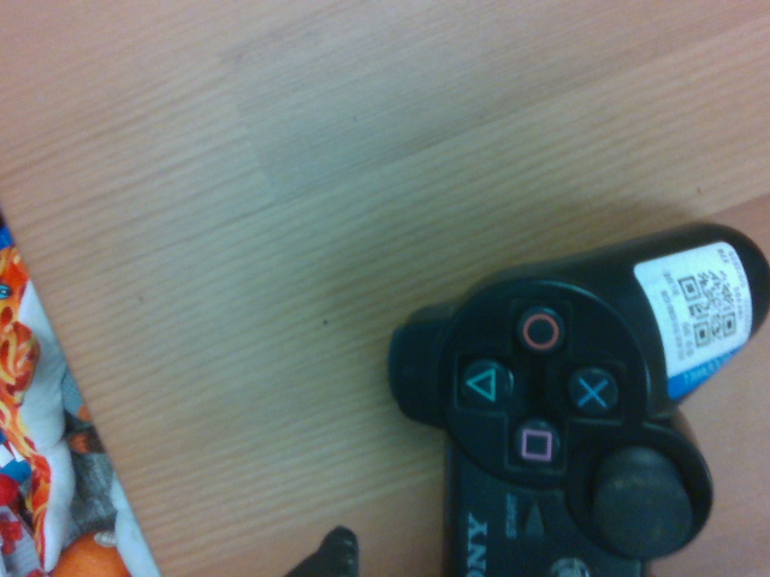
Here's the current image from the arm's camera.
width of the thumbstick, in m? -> 0.019 metres.
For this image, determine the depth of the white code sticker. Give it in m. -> 0.162 metres.
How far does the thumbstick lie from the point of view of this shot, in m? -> 0.150 metres.
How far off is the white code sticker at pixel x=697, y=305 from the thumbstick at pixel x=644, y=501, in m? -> 0.044 metres.
